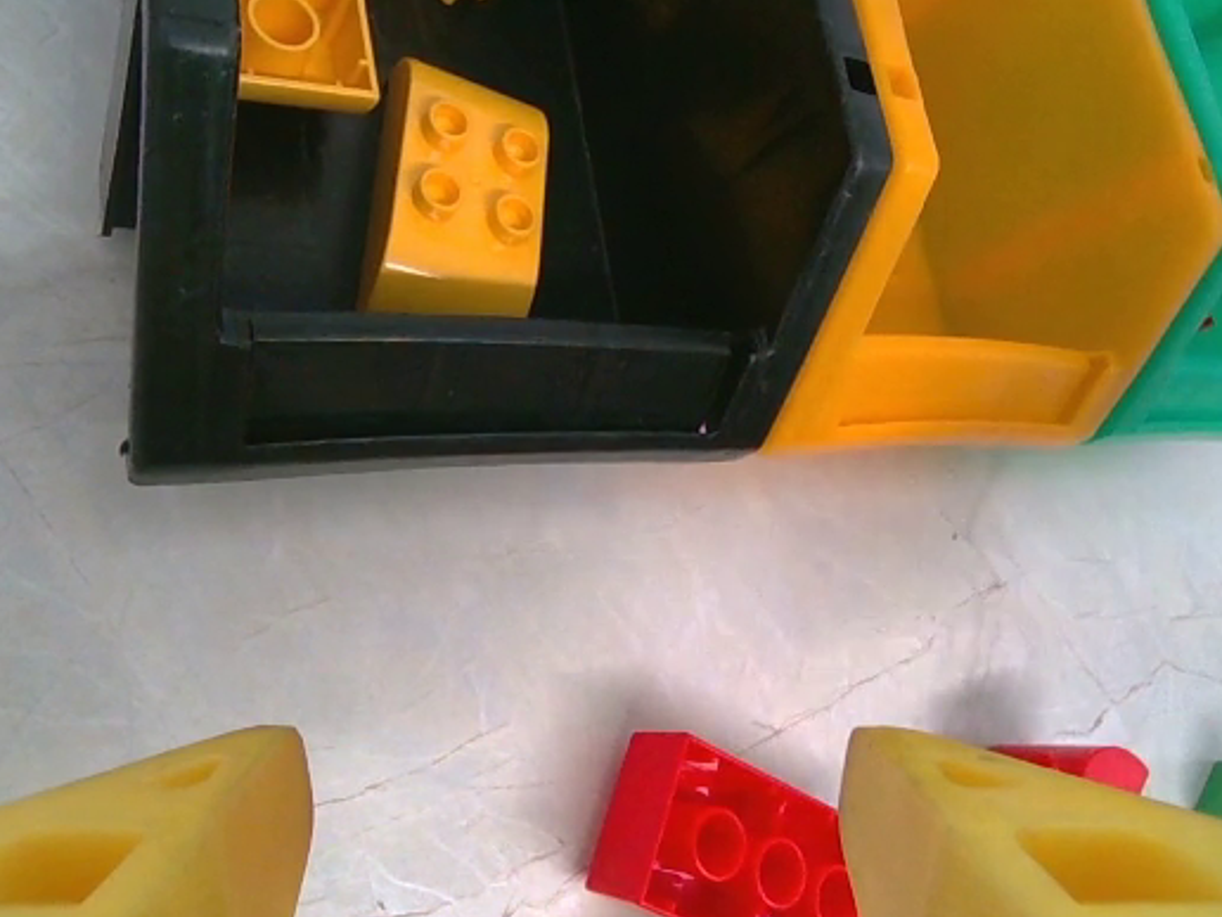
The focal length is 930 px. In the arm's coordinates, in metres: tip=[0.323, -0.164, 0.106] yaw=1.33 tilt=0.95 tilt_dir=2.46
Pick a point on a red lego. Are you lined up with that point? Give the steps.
Red lego: at (749, 866)
Going straight down, the gripper lands at: (319, 785)
Gap right in the picture ~ 0.078 m
Gap up in the picture ~ -0.016 m
Picture right, in the arm's axes = (cos(yaw), sin(yaw)) = (cos(1.33), sin(1.33)) = (0.238, 0.971)
Picture up, in the arm's axes = (-sin(yaw), cos(yaw)) = (-0.971, 0.238)
Move = gap right * picture right + gap up * picture up = 0.078 * (0.238, 0.971) + (-0.016) * (-0.971, 0.238) = (0.034, 0.072) m
Goal = tip + move = (0.323, -0.164) + (0.034, 0.072) = (0.357, -0.092) m
Distance to move = sqrt(0.034**2 + 0.072**2) = 0.080 m
Lined up (within 0.02 m)? 0.080 >= 0.02, so no
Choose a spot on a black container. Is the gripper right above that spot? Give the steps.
Black container: at (181, 356)
Going straight down, the gripper lands at: (319, 785)
Gap right in the picture ~ -0.039 m
Gap up in the picture ~ 0.053 m
Picture right, in the arm's axes = (cos(yaw), sin(yaw)) = (cos(1.33), sin(1.33)) = (0.238, 0.971)
Picture up, in the arm's axes = (-sin(yaw), cos(yaw)) = (-0.971, 0.238)
Move = gap right * picture right + gap up * picture up = -0.039 * (0.238, 0.971) + 0.053 * (-0.971, 0.238) = (-0.061, -0.025) m
Goal = tip + move = (0.323, -0.164) + (-0.061, -0.025) = (0.262, -0.189) m
Distance to move = sqrt((-0.061)**2 + (-0.025)**2) = 0.066 m
Lined up (within 0.02 m)? 0.066 >= 0.02, so no
